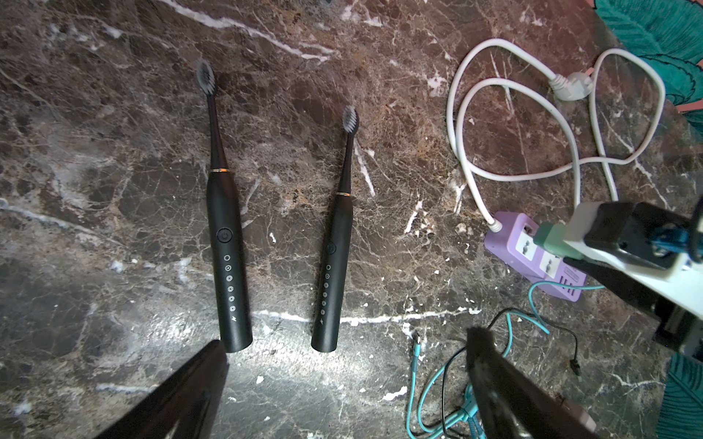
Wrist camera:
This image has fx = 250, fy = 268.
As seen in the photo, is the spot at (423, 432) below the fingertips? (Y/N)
Y
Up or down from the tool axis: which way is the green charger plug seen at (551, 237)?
down
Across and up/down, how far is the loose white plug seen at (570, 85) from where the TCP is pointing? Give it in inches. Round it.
12 inches to the right; 3 inches up
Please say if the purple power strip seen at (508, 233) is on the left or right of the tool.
right
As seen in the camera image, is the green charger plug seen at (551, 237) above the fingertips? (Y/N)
Y
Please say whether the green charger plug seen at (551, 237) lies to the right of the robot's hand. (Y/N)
Y
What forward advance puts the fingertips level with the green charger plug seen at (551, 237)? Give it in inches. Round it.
6 inches
